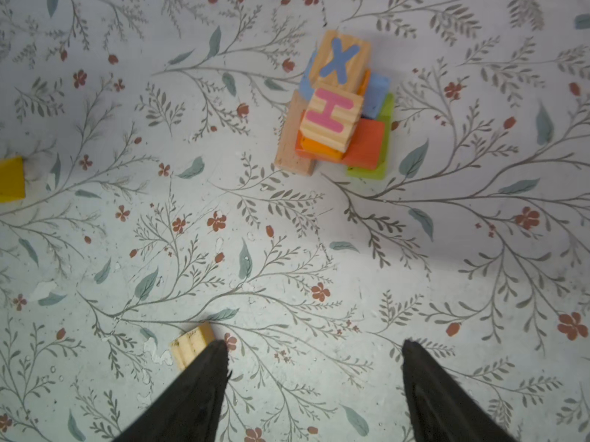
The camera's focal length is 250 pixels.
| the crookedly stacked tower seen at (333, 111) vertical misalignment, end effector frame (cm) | up 7.3 |
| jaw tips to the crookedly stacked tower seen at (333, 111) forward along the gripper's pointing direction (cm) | 9.4 |
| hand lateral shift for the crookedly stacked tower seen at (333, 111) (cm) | right 1.3 |
